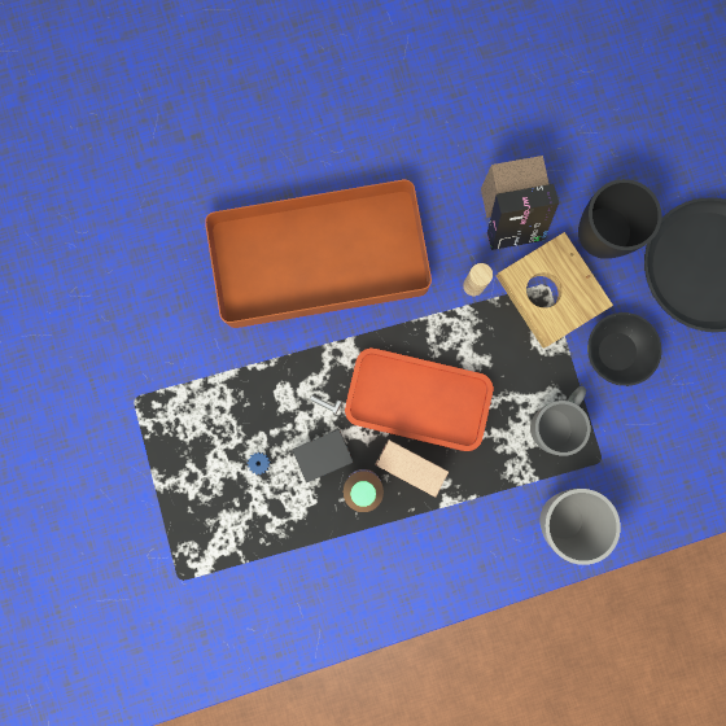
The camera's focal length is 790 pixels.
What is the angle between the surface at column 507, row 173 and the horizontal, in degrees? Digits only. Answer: 0
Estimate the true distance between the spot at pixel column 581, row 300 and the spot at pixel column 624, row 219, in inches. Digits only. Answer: 5
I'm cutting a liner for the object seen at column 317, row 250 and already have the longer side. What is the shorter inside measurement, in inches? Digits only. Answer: 6
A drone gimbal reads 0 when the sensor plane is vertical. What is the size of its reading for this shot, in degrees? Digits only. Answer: 84
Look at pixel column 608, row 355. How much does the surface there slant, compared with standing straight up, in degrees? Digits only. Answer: 89
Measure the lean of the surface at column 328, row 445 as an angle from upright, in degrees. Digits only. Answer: 90
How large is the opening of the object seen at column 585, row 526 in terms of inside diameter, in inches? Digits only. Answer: 3
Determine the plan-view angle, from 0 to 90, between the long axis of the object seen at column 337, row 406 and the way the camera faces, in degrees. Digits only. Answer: 62
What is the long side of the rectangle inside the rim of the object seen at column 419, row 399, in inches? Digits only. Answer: 7
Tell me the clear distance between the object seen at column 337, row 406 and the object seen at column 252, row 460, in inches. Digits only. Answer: 4
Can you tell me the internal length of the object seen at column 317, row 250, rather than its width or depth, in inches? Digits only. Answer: 11
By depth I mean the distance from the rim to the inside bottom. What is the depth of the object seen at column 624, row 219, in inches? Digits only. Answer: 3
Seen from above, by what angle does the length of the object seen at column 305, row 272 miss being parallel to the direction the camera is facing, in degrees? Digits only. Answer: 81
